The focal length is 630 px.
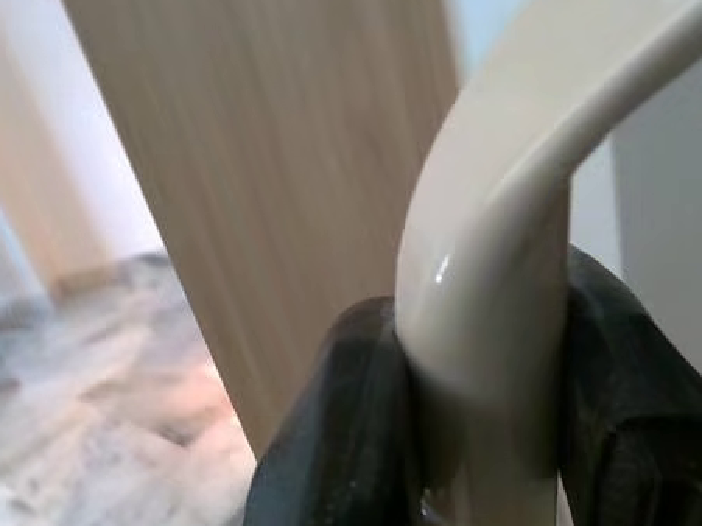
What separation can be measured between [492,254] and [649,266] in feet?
1.365

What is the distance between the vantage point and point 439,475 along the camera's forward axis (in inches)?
3.15

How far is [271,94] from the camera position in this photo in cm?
81.8

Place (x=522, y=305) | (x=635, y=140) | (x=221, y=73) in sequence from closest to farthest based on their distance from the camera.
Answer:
(x=522, y=305), (x=635, y=140), (x=221, y=73)

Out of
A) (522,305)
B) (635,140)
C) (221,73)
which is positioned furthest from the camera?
(221,73)

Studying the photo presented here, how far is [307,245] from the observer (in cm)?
87.9

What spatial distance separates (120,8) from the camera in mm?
804

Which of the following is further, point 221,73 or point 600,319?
point 221,73

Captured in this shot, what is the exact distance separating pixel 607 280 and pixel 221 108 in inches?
31.08

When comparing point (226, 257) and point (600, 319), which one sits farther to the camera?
point (226, 257)

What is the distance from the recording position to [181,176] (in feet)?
2.768

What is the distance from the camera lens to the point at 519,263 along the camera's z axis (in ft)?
0.202

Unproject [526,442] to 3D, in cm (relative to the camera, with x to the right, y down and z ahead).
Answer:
(2.1, 2.2, 7.3)

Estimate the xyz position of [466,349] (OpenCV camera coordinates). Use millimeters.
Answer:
(12, 9, 66)

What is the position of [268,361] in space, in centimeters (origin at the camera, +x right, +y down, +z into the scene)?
(-12.1, 14.8, 94.2)

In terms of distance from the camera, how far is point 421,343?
71mm

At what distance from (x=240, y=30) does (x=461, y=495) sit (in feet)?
2.632

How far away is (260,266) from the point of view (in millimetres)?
886

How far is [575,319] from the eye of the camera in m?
0.070

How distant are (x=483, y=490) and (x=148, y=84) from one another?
0.826 metres

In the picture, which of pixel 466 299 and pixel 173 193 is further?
pixel 173 193

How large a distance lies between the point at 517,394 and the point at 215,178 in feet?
2.656
